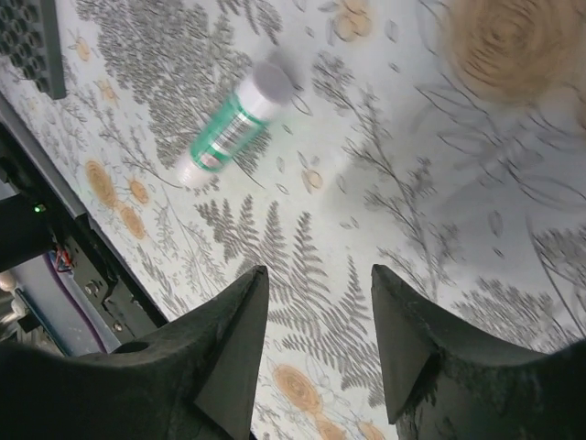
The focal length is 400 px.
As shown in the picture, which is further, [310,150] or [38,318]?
[38,318]

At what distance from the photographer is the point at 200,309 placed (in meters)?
0.101

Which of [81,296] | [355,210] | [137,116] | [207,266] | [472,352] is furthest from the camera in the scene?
[81,296]

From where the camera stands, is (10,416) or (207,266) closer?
(10,416)

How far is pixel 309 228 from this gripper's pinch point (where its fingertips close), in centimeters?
4.4

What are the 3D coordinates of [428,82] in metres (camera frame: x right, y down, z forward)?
(0.044, -0.044, 0.125)

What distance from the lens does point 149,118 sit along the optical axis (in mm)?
237

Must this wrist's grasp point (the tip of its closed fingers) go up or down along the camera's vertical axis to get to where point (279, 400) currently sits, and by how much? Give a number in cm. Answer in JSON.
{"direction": "down", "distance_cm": 11.1}

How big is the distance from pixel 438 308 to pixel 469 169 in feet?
0.181

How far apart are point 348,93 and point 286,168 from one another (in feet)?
0.164

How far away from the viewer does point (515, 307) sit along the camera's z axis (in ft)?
0.453

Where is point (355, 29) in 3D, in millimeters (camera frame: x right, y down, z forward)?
(21, -64, 133)

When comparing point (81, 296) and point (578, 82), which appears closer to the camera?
point (578, 82)

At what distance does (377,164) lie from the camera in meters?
0.150

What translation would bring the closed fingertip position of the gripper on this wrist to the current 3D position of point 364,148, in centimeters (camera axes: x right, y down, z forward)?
(1.8, -4.7, 0.2)

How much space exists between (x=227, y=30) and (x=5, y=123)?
335mm

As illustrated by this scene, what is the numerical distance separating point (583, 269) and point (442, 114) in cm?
6.6

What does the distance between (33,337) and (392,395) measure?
0.896m

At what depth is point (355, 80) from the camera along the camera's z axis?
0.141 m

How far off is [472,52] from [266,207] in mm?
120

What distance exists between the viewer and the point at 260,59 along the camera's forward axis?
16.5cm

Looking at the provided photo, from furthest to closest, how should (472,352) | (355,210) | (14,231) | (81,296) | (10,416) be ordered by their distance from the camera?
(81,296) > (14,231) > (355,210) > (472,352) > (10,416)

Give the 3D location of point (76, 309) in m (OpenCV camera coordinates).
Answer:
(-0.277, 0.115, 0.524)

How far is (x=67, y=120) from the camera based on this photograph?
30.9 centimetres

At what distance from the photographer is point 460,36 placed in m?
0.113

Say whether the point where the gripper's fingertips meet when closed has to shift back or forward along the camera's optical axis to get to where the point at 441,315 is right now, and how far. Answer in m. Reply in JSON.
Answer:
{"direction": "back", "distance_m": 0.058}

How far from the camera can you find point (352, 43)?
0.136 meters
